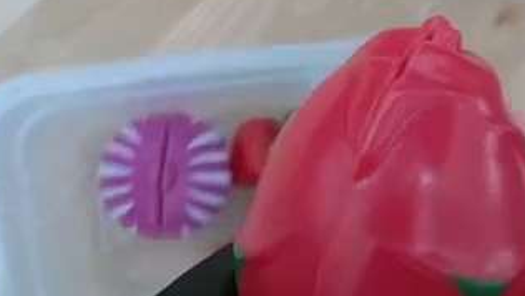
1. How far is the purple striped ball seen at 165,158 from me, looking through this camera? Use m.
The camera is 0.217 m from the purple striped ball seen at 165,158.
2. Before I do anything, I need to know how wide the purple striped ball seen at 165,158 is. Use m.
Close to 0.053 m.
